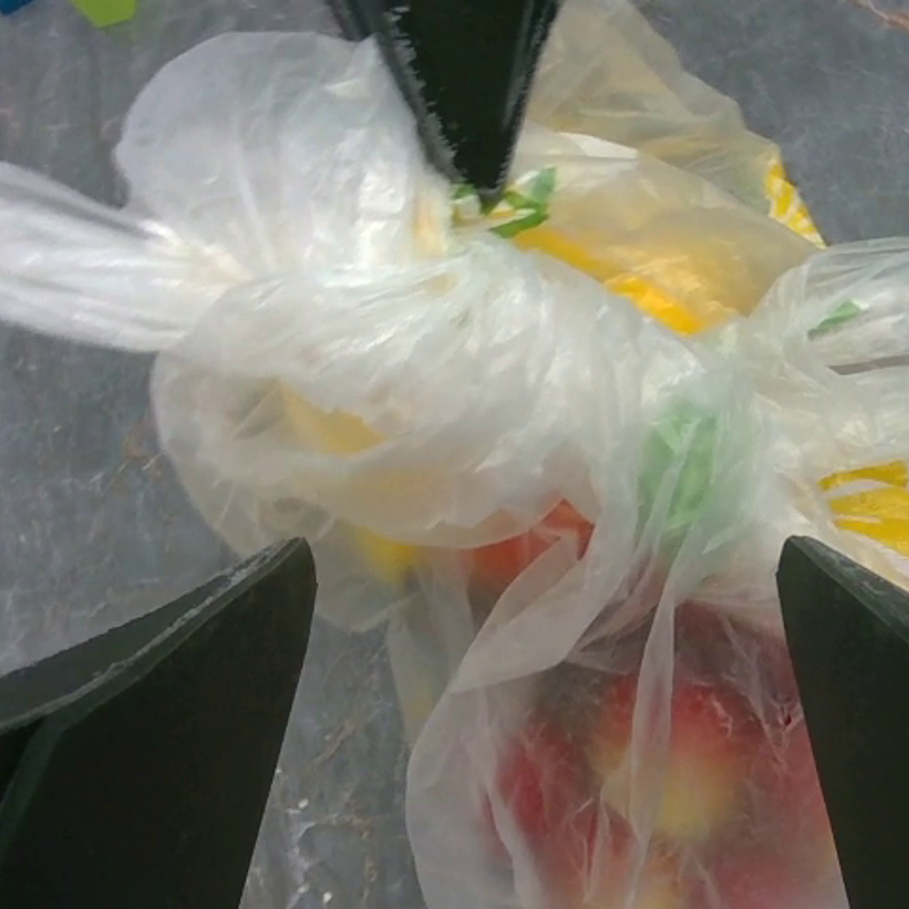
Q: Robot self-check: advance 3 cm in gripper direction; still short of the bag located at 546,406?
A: No.
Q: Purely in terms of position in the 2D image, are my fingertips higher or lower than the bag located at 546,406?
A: Lower.
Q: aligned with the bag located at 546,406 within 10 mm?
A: No.
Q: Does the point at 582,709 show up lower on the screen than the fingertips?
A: Yes.
